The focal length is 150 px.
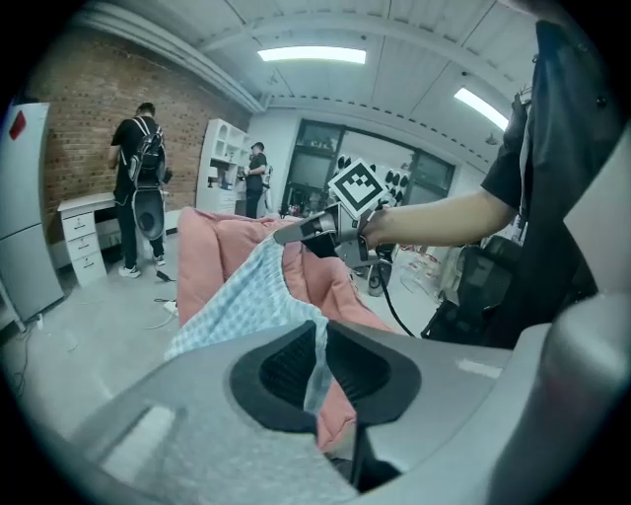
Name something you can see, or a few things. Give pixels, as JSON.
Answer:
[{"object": "garment", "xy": [246, 295]}, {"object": "fabric", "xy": [318, 363]}]

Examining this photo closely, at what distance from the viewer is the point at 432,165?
246.6cm

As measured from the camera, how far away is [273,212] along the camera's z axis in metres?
3.12

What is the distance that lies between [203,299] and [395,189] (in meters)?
3.40

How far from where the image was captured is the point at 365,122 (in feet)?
7.51

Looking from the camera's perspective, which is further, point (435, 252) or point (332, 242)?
point (435, 252)

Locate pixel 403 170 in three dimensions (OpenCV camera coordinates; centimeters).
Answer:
(178.8, -157.3, 264.9)

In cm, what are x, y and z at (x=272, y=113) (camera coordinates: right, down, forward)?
(-97.4, -281.4, 247.0)

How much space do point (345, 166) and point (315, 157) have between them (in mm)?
685

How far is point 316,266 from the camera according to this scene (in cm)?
67.4

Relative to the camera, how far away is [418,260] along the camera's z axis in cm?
252.2

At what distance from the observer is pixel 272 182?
2.93 meters

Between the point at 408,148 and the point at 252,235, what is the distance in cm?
352.8

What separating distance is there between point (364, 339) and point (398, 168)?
11.457 ft

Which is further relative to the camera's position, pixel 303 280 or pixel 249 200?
pixel 249 200

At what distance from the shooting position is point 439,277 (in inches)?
85.94

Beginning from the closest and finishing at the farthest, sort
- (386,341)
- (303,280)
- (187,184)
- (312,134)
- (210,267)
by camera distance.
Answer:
(386,341), (210,267), (303,280), (187,184), (312,134)

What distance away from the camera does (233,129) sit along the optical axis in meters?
2.02
